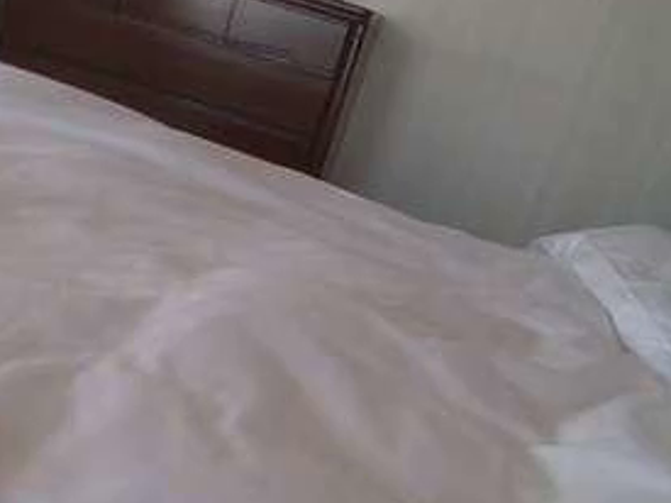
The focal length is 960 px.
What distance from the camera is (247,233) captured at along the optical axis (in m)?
0.968

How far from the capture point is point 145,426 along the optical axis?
1.688 feet

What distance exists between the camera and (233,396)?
0.582 meters

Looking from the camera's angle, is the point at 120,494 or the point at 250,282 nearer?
the point at 120,494

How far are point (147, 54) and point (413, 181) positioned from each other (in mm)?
1029

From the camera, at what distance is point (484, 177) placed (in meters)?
3.384

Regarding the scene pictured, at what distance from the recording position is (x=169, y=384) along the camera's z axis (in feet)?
1.864

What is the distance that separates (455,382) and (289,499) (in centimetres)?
25.7

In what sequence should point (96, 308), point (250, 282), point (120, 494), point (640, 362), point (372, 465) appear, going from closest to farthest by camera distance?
point (120, 494) → point (372, 465) → point (96, 308) → point (250, 282) → point (640, 362)

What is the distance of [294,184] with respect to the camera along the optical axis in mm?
1375

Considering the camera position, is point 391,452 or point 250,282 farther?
point 250,282

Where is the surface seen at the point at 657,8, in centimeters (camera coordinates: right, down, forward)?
(99.2, -75.3, 322.6)

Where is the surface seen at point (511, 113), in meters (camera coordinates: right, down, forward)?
(0.569, -0.451, 3.334)

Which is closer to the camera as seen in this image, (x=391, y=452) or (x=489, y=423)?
(x=391, y=452)

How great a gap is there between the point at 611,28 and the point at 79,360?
9.750 ft

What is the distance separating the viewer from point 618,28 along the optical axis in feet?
10.662

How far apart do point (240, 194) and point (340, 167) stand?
2.287m

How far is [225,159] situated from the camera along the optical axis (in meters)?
1.319

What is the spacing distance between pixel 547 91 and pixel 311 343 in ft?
9.089

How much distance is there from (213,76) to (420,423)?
2417 millimetres

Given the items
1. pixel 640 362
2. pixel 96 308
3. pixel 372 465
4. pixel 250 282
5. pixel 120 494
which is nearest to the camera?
pixel 120 494

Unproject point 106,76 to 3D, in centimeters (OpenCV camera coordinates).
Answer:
(-71.9, -54.5, 297.0)

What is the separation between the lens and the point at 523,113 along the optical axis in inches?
131.14
